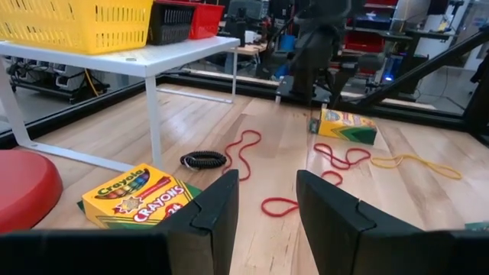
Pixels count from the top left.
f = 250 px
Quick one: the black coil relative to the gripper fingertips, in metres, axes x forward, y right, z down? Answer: (0.223, -0.071, 0.008)
